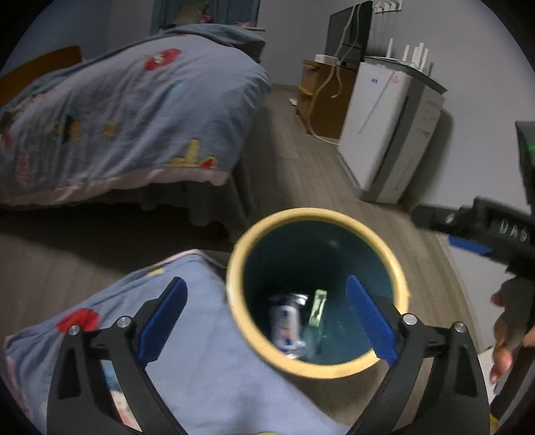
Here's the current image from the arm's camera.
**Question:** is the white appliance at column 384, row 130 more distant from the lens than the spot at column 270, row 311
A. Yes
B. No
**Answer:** A

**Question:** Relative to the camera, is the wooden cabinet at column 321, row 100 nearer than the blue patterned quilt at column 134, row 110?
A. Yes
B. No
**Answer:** B

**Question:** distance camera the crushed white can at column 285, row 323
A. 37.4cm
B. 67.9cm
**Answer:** A

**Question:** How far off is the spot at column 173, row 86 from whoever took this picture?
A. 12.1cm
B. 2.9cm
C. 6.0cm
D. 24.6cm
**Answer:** D

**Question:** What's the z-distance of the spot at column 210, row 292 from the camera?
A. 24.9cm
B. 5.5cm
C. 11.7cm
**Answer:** A

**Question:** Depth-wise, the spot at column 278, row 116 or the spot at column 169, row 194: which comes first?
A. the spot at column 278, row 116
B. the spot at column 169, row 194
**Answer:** B

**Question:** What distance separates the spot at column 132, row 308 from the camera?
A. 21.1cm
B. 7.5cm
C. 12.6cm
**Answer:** A

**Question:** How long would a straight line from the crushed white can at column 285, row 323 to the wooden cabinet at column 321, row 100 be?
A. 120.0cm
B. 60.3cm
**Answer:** A

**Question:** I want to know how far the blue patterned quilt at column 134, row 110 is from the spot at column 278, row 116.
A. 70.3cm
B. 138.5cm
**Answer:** B

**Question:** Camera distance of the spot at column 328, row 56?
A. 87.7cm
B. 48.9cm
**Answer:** A

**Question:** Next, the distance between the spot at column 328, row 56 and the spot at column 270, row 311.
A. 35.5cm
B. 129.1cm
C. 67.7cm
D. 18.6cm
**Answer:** B

